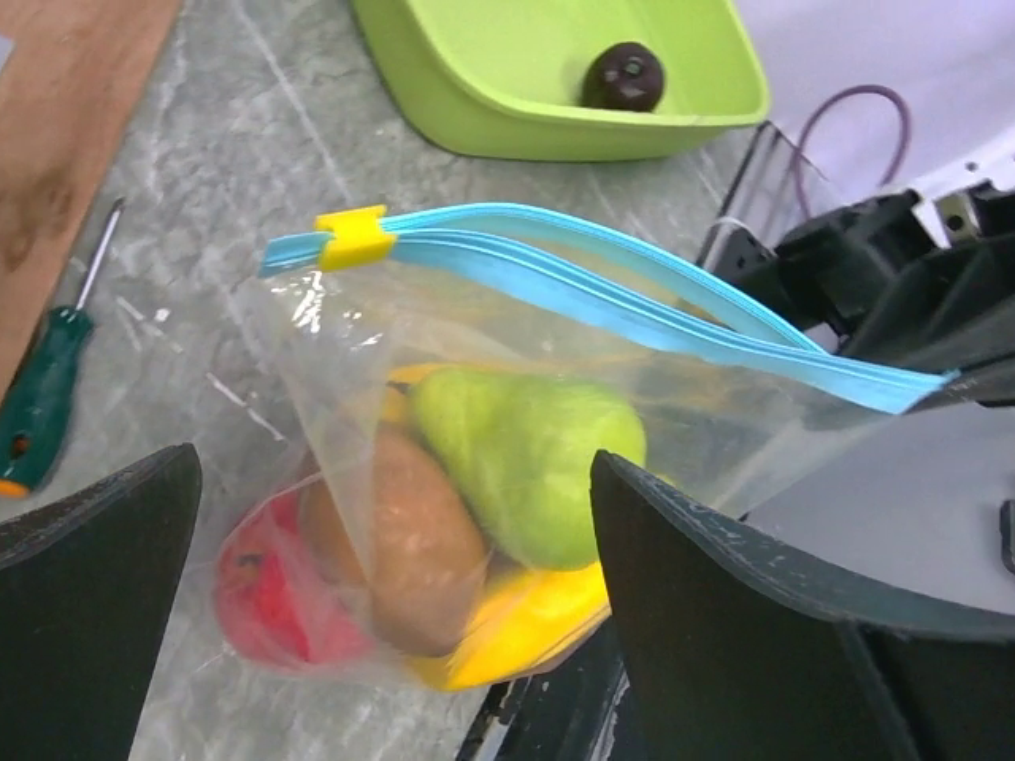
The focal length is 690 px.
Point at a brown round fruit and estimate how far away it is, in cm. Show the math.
Location: (430, 554)
Edges: (357, 588), (461, 503)
Apparent size = sqrt((461 - 357)^2 + (588 - 503)^2) = 134 px
Physical size ≈ 4.4 cm
Depth = focal length * physical size / apparent size = 690 * 4.4 / 134 = 22.7 cm
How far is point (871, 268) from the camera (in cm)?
43.7
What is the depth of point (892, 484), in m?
0.597
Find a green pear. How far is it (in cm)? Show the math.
Location: (514, 428)
Edges: (515, 558), (532, 375)
Apparent size = sqrt((532 - 515)^2 + (558 - 375)^2) = 184 px
Physical size ≈ 6.2 cm
Depth = focal length * physical size / apparent size = 690 * 6.2 / 184 = 23.2 cm
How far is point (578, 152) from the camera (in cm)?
50.6
